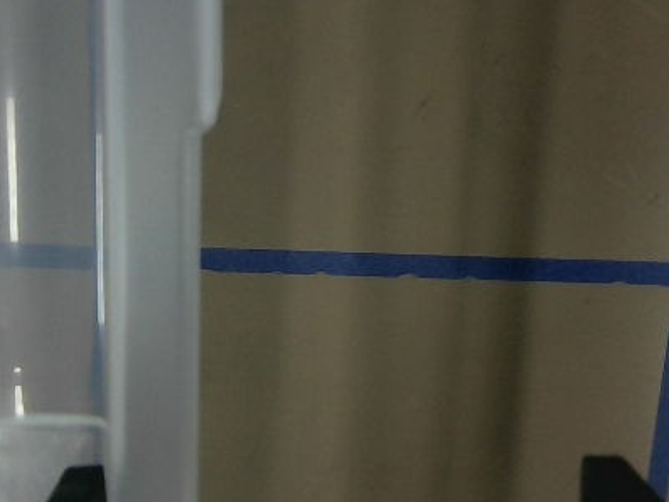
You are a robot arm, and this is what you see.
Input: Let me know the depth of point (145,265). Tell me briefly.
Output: Looking through the camera, point (145,265) is about 0.188 meters away.
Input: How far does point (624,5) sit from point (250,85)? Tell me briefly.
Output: The segment joining point (250,85) and point (624,5) has a length of 0.146 meters.
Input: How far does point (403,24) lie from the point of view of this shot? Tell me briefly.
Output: Point (403,24) is at a depth of 0.297 meters.
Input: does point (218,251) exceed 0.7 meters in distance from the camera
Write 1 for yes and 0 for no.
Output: 0
